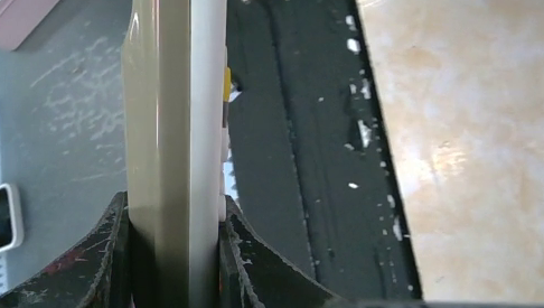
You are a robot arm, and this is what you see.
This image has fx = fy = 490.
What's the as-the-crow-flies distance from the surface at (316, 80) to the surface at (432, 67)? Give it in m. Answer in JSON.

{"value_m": 0.078}

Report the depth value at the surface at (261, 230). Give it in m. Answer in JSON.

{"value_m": 0.368}

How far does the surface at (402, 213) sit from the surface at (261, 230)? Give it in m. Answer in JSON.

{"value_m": 0.101}

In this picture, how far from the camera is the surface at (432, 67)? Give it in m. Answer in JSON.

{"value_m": 0.319}

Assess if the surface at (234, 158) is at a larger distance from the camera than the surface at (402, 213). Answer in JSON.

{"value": true}

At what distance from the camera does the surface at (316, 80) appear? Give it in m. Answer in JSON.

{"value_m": 0.357}

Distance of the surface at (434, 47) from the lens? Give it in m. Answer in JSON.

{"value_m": 0.319}

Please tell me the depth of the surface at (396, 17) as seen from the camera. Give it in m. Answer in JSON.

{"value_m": 0.331}

